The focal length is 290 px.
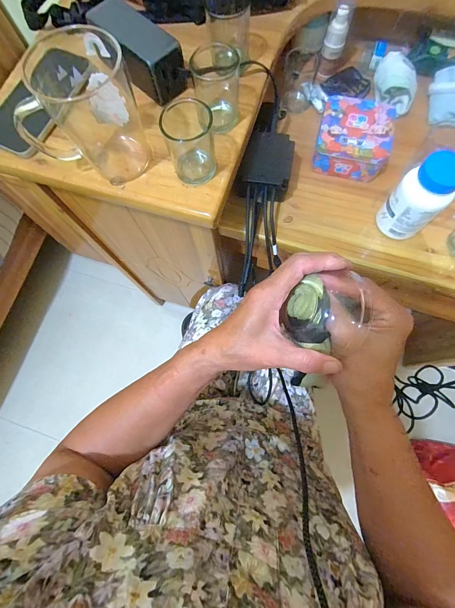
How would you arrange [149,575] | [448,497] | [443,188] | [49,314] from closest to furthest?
[149,575]
[443,188]
[448,497]
[49,314]

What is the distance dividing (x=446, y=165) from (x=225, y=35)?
0.309 meters

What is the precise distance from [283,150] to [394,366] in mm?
315

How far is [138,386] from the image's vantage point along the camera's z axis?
1.048 ft

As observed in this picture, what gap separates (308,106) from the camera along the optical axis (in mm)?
486

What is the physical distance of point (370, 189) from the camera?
44.2 centimetres

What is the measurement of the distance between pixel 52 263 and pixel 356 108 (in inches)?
46.91

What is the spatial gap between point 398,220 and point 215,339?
29.4 cm

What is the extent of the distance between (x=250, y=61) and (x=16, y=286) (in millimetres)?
1020

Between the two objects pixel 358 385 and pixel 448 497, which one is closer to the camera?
pixel 358 385

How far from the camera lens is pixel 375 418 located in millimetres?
256

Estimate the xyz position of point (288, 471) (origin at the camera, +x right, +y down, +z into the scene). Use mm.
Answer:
(73, 201, 346)

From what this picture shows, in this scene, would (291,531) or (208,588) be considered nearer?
(208,588)

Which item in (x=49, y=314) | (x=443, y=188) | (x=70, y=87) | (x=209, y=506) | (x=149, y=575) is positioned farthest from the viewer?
(x=49, y=314)

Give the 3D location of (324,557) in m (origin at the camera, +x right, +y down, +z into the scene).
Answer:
(0.084, 0.218, 0.247)

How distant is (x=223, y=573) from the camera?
0.199 m

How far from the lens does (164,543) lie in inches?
8.17

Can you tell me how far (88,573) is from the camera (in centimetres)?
17.9

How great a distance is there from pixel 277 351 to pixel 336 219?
0.881 ft

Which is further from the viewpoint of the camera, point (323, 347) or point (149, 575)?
point (323, 347)

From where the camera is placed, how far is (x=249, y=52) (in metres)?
0.380

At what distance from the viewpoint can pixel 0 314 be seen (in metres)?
0.963

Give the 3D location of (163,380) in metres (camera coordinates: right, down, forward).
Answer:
(-0.066, 0.078, 0.294)
